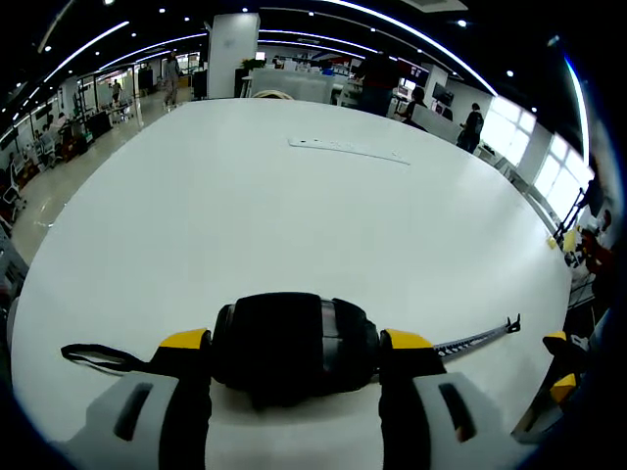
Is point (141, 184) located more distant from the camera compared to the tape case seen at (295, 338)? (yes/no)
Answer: Yes.
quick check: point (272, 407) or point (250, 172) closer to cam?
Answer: Point (272, 407).
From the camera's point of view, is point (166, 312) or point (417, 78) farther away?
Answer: Point (417, 78).
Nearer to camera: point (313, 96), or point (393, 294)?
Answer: Point (393, 294).
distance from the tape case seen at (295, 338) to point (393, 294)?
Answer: Around 14.7 centimetres.
